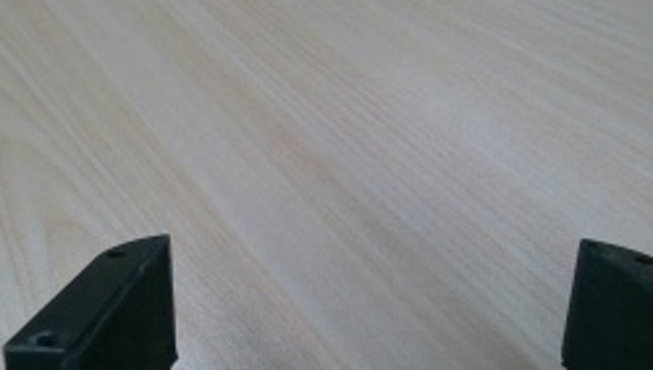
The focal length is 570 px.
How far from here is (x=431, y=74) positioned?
162 millimetres

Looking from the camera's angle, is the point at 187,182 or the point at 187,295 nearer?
the point at 187,295

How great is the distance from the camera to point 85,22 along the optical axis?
8.08 inches

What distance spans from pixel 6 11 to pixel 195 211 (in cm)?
13.4

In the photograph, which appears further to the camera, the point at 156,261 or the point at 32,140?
the point at 32,140

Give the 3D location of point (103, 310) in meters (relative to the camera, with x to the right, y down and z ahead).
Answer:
(-0.028, 0.016, 0.071)

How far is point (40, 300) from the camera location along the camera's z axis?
0.139 metres

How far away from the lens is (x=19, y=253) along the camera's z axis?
14.9cm

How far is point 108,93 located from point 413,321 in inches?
4.76

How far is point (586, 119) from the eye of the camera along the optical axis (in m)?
0.144

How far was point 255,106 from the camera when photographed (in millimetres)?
166

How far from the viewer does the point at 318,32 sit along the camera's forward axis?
0.180 meters

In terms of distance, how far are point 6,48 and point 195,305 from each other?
13.5 cm

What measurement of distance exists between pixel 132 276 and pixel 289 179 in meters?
0.072

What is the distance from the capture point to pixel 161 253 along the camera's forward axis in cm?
9.1

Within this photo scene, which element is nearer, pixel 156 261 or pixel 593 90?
pixel 156 261

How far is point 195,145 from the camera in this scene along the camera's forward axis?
161mm

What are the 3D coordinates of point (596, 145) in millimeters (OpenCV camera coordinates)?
(65, -9, 139)

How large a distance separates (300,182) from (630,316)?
0.284ft

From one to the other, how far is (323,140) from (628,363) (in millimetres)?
94

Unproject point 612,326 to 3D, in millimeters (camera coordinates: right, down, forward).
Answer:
(42, 21, 82)

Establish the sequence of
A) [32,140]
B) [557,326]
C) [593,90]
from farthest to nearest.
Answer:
[32,140], [593,90], [557,326]

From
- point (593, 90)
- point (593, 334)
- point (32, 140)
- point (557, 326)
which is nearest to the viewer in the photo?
point (593, 334)
